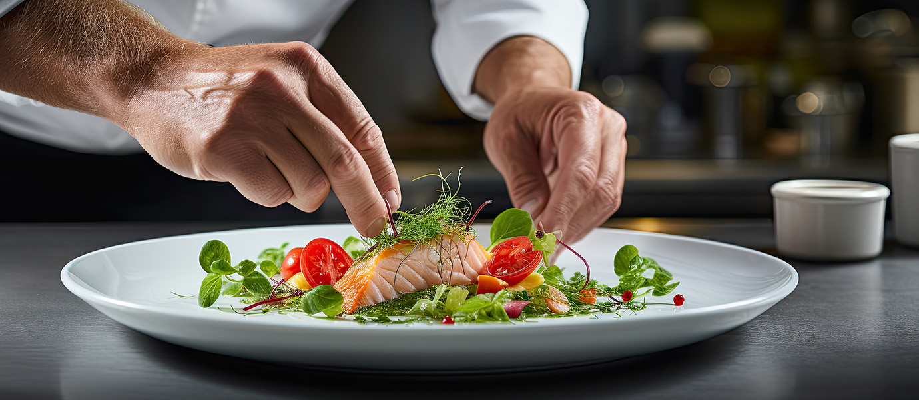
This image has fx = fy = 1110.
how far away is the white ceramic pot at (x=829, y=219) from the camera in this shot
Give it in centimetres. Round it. 66 centimetres
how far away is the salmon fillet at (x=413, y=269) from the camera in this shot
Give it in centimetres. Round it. 54 centimetres
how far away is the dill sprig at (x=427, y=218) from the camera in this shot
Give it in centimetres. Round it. 57 centimetres
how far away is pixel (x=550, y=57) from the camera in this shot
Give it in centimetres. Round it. 79 centimetres
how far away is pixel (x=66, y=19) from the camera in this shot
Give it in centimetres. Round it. 52 centimetres
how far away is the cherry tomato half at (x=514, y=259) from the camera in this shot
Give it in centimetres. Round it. 55 centimetres
